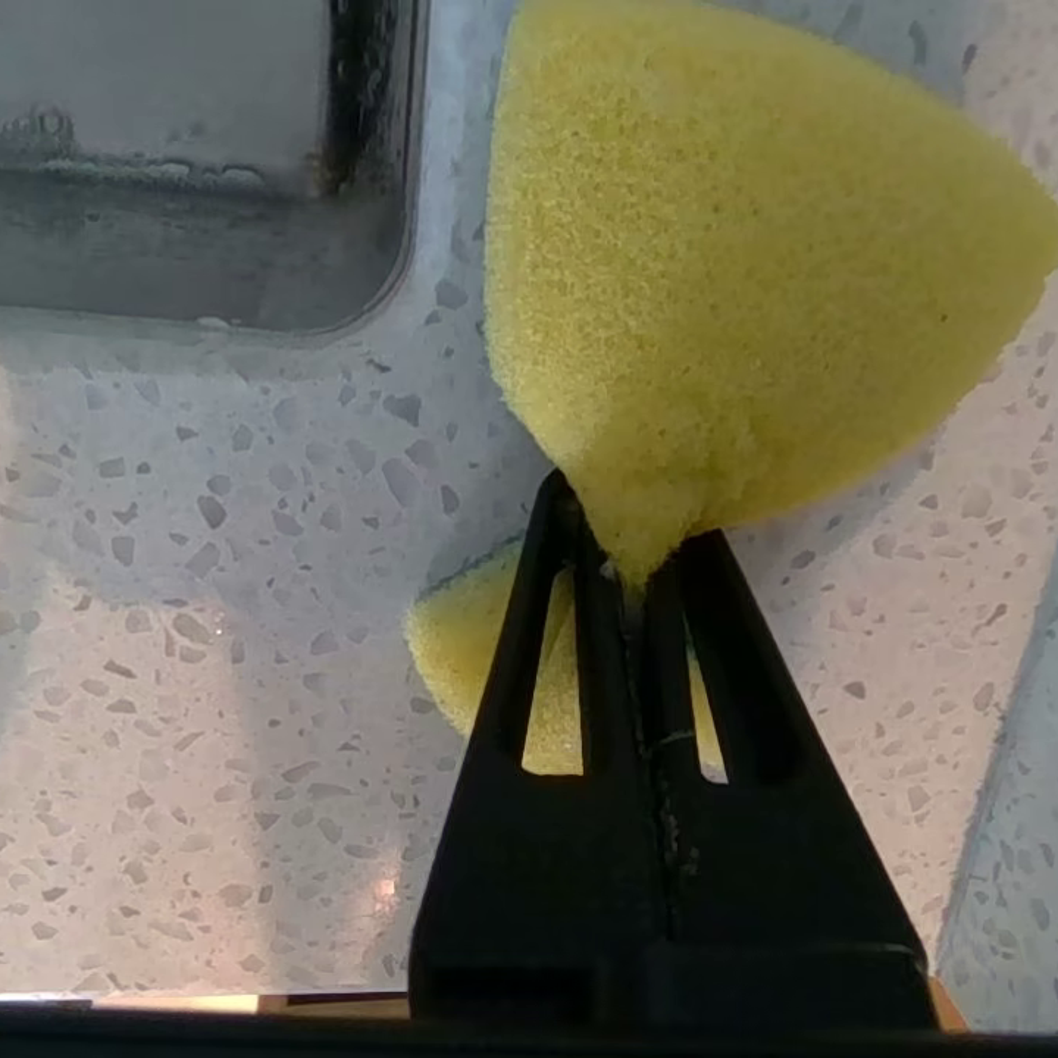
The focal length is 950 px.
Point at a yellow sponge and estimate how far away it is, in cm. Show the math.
Position in the image: (776, 244)
Edge pixels: (494, 371), (923, 89)
Size in the image = √((923 − 494)² + (371 − 89)²) = 513 px
Real size ≈ 5.7 cm
Depth = focal length × real size ÷ size in the image = 950 × 5.7 ÷ 513 = 10.6 cm
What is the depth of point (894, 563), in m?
0.146
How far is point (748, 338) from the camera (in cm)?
11.2
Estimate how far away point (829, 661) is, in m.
0.151
